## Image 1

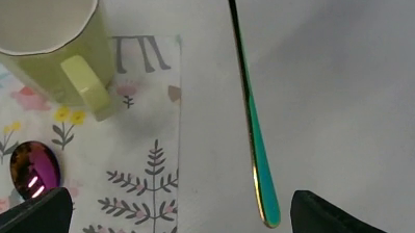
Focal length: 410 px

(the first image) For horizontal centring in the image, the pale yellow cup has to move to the right.
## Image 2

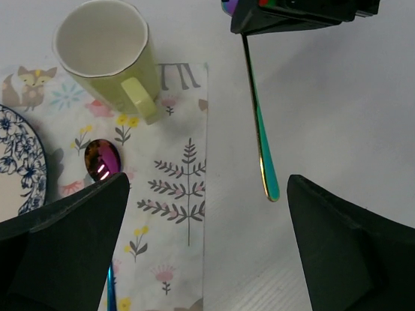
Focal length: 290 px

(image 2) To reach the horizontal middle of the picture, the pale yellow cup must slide right.
